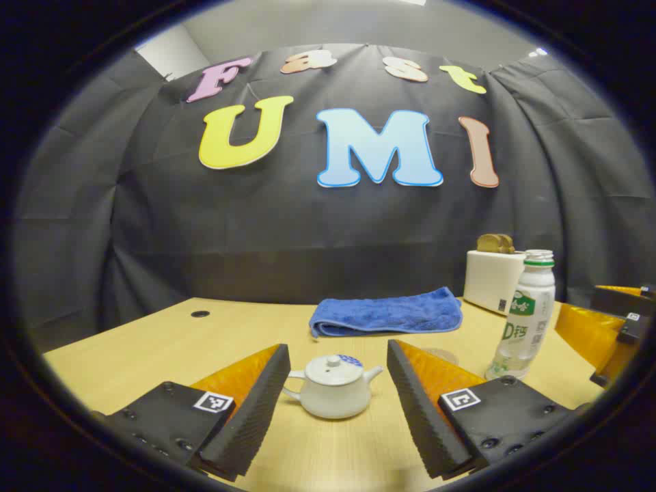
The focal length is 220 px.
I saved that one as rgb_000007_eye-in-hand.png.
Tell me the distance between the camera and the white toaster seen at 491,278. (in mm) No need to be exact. It's roughly 419 mm from the lens.
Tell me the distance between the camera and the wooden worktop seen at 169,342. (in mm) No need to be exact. It's 327 mm away.
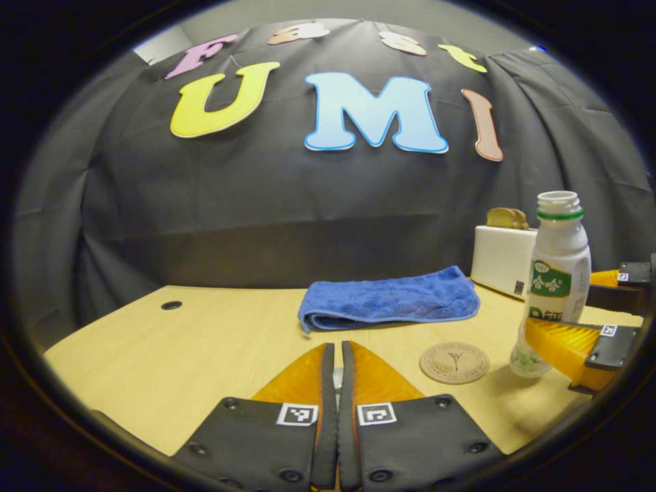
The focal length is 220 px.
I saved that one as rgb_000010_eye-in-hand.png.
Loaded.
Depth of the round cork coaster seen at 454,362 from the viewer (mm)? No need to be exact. Estimated at 194 mm.
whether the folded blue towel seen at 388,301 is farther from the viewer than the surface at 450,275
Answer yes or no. no
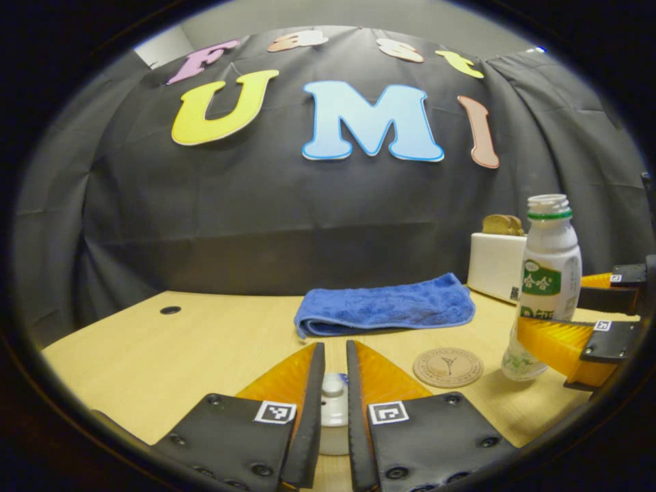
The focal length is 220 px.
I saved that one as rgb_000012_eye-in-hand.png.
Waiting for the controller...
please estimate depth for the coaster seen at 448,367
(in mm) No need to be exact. It's about 196 mm away.
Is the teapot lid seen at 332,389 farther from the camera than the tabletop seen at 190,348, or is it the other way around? The tabletop sits farther back.
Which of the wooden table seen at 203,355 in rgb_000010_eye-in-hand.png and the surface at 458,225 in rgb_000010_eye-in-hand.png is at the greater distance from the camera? The surface at 458,225 in rgb_000010_eye-in-hand.png lies farther out.
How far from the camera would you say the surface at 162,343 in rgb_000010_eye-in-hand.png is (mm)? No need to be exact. Around 254 mm.
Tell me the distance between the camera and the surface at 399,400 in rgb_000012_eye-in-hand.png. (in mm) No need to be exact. Roughly 67 mm from the viewpoint.
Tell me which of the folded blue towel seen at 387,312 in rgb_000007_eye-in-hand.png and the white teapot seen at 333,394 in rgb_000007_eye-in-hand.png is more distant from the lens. That would be the folded blue towel.
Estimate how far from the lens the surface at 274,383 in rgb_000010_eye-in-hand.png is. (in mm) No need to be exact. The camera is 86 mm from the surface at 274,383 in rgb_000010_eye-in-hand.png.
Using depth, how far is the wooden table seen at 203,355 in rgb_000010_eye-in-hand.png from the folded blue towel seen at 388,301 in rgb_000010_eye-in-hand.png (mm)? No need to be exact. It comes to 329 mm.
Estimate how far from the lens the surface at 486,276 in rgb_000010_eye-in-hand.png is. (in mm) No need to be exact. About 422 mm.
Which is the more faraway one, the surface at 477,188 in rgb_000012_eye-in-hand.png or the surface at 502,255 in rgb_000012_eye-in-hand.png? The surface at 477,188 in rgb_000012_eye-in-hand.png lies farther out.
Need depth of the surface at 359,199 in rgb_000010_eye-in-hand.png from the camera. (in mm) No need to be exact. Roughly 518 mm.
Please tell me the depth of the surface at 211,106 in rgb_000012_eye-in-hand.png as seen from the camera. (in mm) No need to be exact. Its depth is about 485 mm.
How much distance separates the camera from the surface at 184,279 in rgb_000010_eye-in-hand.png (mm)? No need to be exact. That's 565 mm.
